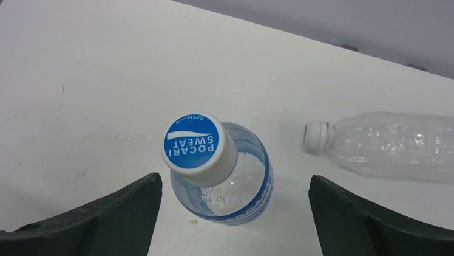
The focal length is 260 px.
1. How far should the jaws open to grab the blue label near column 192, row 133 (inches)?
It's about 0.9in across.
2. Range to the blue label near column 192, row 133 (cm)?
I'd estimate 11.3cm.
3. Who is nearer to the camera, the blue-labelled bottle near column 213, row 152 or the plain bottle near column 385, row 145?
The nearer one is the blue-labelled bottle.
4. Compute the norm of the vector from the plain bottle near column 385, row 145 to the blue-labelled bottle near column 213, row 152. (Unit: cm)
That's roughly 27.3cm.
